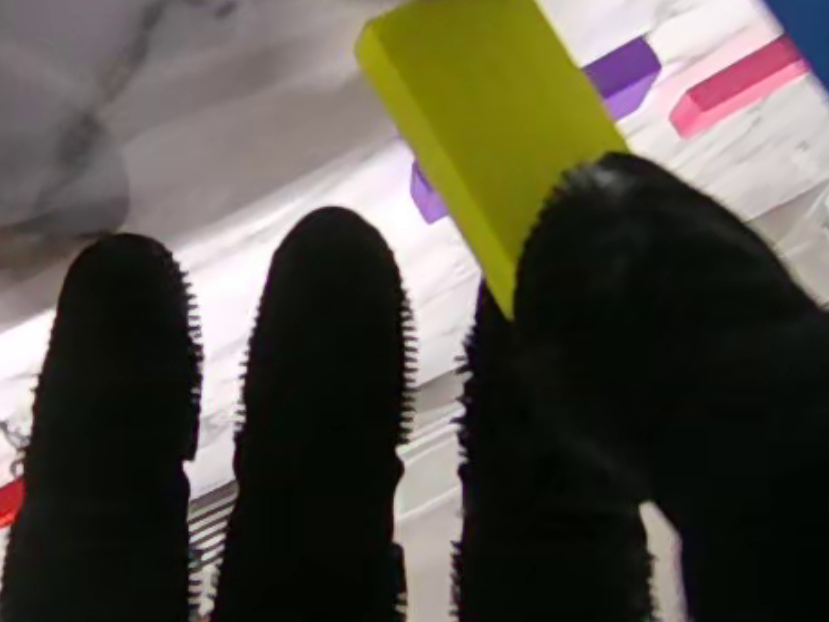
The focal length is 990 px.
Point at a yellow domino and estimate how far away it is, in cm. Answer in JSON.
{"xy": [494, 104], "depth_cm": 11.2}
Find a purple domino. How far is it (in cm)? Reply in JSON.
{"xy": [632, 73], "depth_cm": 16.5}
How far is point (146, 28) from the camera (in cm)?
8.6
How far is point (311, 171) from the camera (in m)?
0.144
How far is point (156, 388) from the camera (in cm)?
10.9
